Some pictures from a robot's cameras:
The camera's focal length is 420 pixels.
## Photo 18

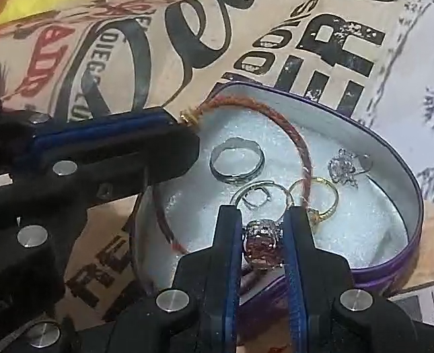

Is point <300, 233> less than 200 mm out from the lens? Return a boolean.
true

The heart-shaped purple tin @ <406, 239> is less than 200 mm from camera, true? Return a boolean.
true

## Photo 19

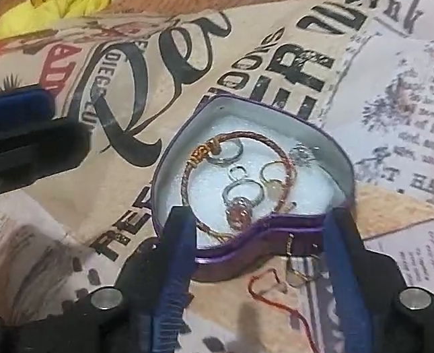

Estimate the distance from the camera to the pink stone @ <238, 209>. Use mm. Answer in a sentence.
Seen from the camera, the pink stone @ <238, 209> lies at a depth of 201 mm.

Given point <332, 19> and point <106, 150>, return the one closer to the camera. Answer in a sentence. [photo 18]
When point <332, 19> and point <106, 150> are compared by distance to the camera, the closer is point <106, 150>.

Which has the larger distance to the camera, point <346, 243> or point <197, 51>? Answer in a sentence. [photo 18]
Of point <346, 243> and point <197, 51>, the more distant from the viewpoint is point <197, 51>.

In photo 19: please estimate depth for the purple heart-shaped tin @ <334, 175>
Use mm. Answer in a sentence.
Seen from the camera, the purple heart-shaped tin @ <334, 175> lies at a depth of 204 mm.

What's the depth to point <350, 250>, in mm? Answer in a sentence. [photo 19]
The distance between the lens and point <350, 250> is 98 mm.

